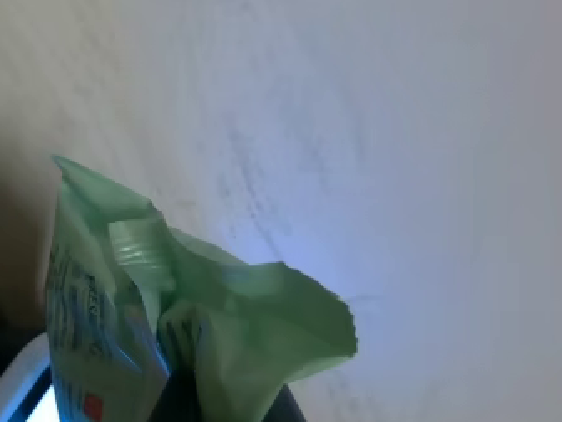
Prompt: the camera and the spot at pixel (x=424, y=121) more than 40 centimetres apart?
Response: No.

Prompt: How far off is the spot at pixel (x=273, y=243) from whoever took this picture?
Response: 20.6 centimetres.

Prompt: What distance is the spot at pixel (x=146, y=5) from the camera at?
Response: 15.7 centimetres.

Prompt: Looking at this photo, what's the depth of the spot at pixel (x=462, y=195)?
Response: 18.8 centimetres.

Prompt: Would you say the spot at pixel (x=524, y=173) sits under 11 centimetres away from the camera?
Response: No.

